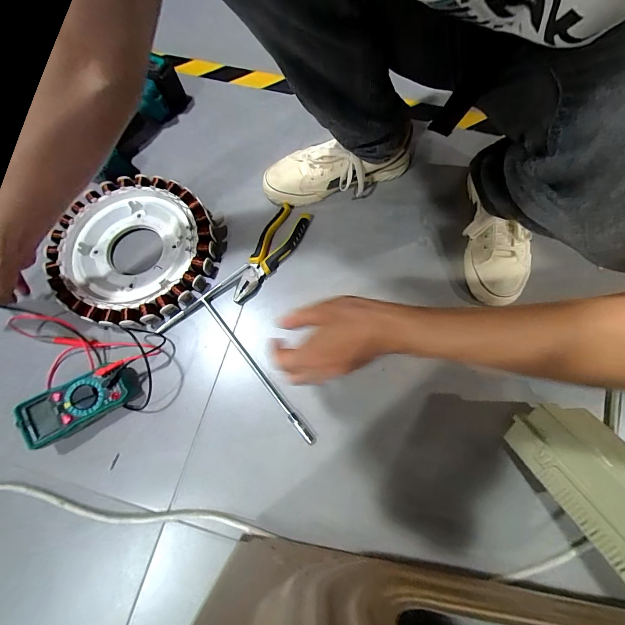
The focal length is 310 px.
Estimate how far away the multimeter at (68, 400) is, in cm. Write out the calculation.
Edge pixels: (19, 432), (136, 373)
Real size parallel to the image plane ~ 17.0 cm
Apparent size = sqrt((136 - 19)**2 + (432 - 373)**2) = 131 px
Depth = focal length * real size / apparent size = 310 * 17.0 / 131 = 40.2 cm
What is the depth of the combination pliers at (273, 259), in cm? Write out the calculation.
Edge pixels: (303, 214), (242, 304)
Real size parallel to the image plane ~ 18.0 cm
Apparent size = sqrt((303 - 242)**2 + (304 - 214)**2) = 109 px
Depth = focal length * real size / apparent size = 310 * 18.0 / 109 = 51.2 cm
